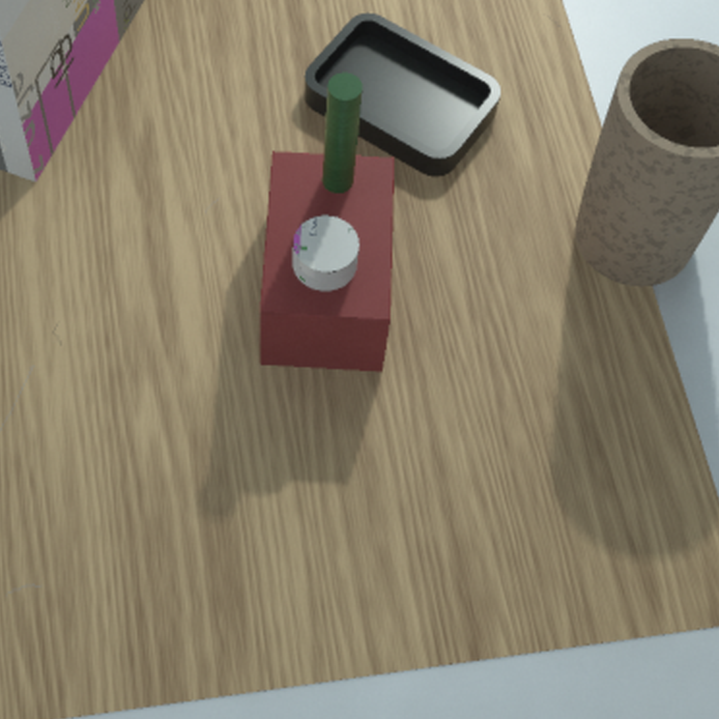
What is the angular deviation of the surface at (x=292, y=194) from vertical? 90°
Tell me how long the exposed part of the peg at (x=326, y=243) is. 0.012 m
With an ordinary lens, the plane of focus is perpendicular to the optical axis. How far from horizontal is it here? 28°
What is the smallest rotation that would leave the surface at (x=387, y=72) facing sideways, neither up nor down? 90°
